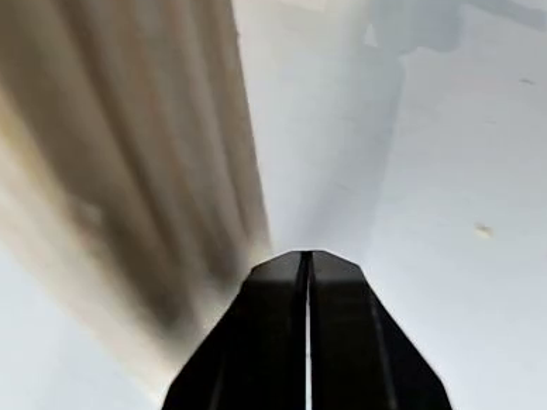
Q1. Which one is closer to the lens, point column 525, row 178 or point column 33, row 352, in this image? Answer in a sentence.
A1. The nearer one is point column 33, row 352.

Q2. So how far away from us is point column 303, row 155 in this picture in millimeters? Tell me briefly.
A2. 163 millimetres, roughly.

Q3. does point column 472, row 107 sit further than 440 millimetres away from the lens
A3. Nope

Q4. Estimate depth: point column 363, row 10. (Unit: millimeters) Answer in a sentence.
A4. It's roughly 203 millimetres from the lens.

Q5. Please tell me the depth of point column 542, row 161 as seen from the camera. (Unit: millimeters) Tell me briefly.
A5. Looks like 166 millimetres.

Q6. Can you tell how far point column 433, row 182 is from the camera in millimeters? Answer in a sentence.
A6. It's about 160 millimetres away.

